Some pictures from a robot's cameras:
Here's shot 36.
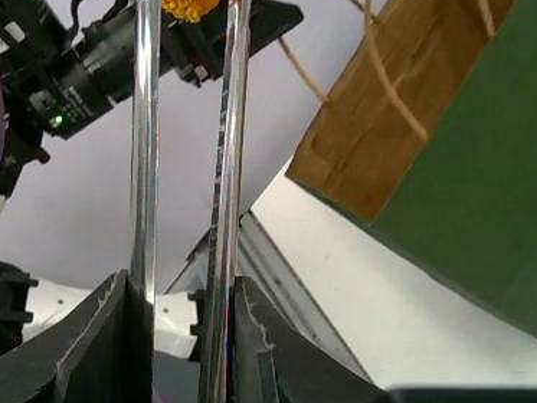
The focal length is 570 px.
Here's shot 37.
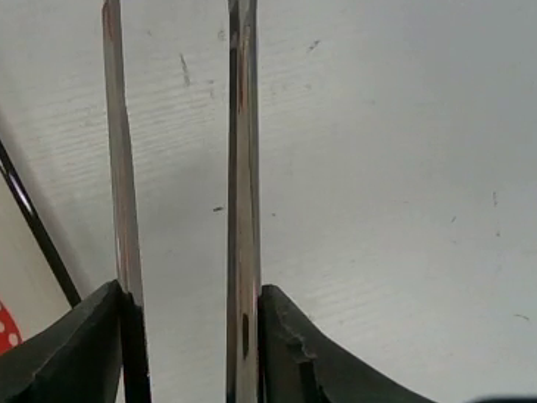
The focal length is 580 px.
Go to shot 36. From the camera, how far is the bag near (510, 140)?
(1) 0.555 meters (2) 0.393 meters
(2)
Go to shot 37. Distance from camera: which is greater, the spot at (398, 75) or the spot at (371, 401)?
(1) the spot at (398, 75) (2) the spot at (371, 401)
(1)
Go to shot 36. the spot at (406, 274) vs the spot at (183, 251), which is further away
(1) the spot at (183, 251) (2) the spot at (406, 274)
(1)
